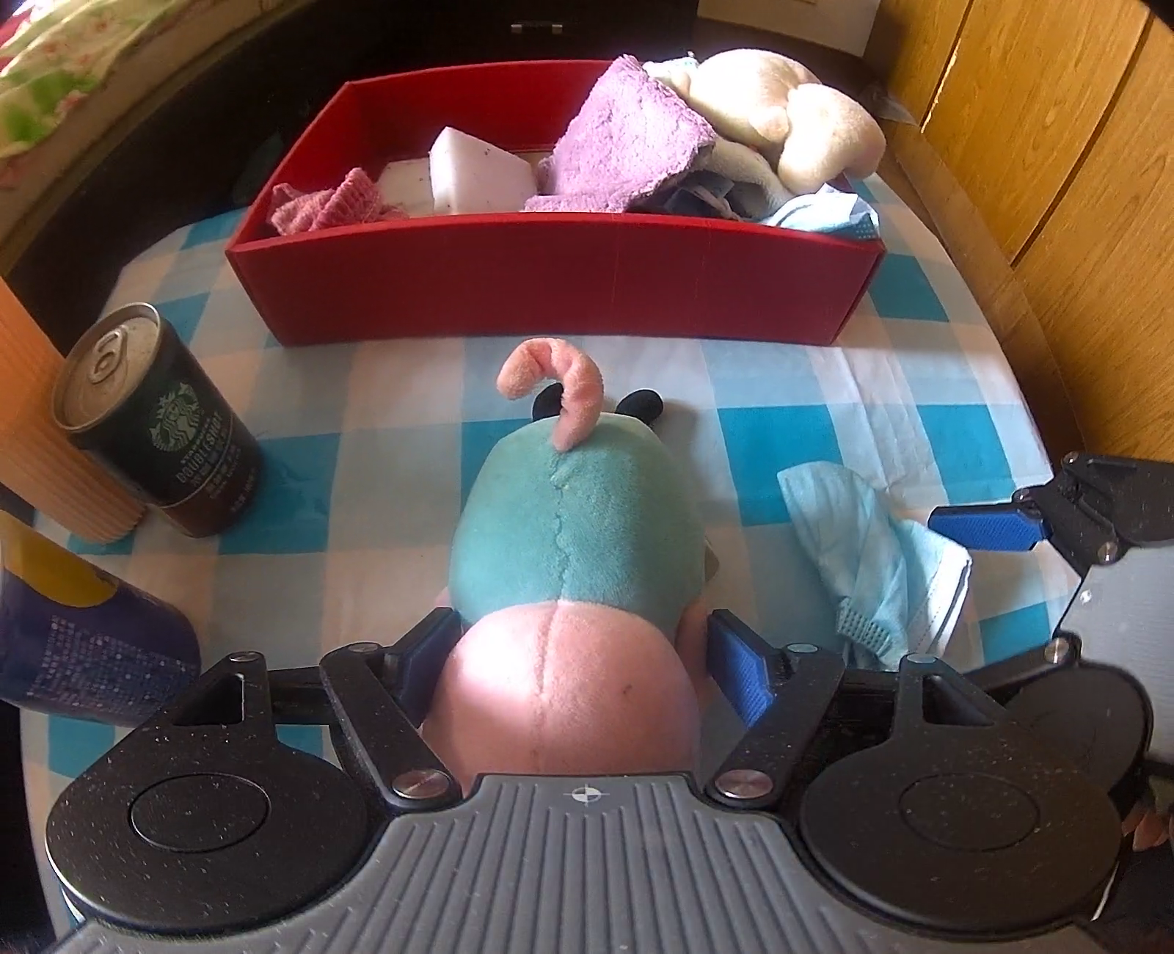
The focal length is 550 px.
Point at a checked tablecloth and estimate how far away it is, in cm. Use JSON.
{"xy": [769, 411], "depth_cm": 23.4}
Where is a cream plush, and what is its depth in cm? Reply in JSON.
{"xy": [792, 117], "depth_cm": 18.7}
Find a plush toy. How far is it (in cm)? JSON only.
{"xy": [573, 529], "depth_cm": 12.5}
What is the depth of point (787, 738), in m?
0.071
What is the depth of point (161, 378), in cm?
13.3
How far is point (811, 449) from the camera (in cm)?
22.7
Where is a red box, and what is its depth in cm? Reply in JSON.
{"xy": [559, 279], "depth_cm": 21.4}
